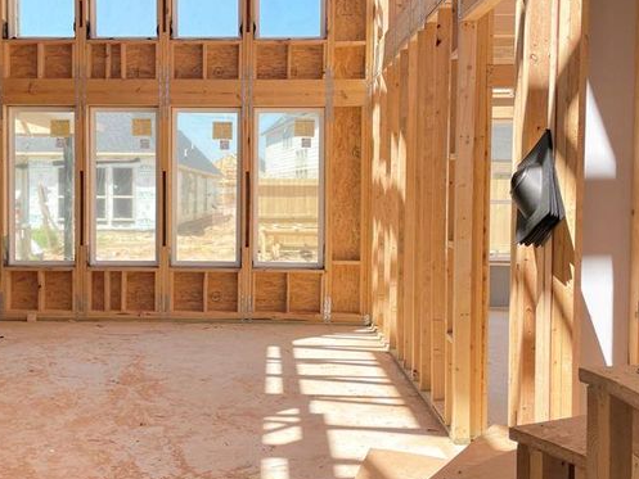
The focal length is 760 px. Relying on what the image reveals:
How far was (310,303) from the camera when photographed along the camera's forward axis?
1035 centimetres

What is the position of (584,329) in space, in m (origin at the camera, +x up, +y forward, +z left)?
(-0.44, 3.87, -1.30)

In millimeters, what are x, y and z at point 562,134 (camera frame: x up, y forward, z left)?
(478, 3512, -1091)

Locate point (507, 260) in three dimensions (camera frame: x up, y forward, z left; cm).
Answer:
(-31, 1192, -286)

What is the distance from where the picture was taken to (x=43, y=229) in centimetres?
1024

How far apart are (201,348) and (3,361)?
210 centimetres

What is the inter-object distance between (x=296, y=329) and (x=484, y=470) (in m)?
7.23

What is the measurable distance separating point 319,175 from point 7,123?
4354 millimetres

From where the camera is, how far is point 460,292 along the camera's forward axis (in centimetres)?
533

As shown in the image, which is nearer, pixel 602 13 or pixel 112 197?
pixel 602 13

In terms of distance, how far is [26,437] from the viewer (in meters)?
5.24

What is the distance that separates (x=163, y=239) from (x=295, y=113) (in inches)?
97.6

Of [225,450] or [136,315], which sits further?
[136,315]

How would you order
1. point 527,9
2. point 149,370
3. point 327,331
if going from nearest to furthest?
1. point 527,9
2. point 149,370
3. point 327,331

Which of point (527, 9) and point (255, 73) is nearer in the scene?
point (527, 9)

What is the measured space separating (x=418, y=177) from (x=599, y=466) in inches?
196

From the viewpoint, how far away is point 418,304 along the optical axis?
6825 mm

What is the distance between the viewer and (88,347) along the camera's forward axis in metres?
8.37

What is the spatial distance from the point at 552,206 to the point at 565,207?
0.07 meters

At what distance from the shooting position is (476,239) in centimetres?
540

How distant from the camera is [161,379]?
696 centimetres

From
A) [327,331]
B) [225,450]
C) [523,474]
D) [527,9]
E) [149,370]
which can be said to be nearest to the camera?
[523,474]

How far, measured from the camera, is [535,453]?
2094 mm
